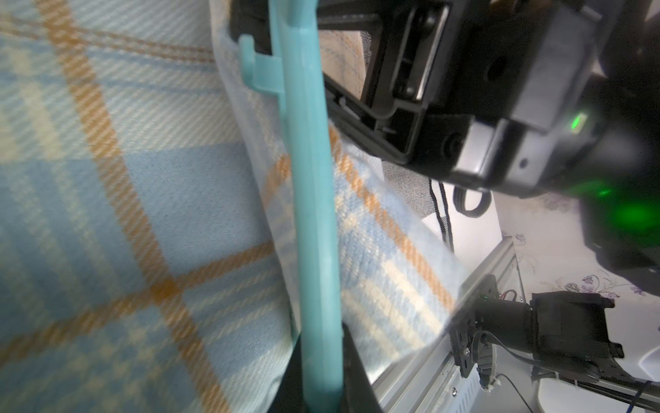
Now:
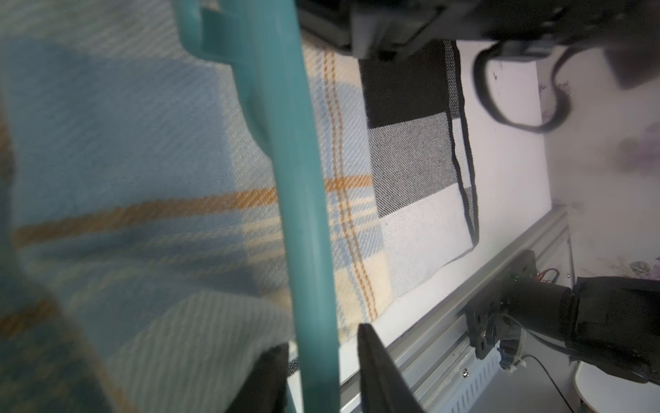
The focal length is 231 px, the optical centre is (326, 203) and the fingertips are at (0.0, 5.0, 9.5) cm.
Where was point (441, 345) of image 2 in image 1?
[432, 364]
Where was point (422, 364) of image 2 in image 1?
[418, 384]
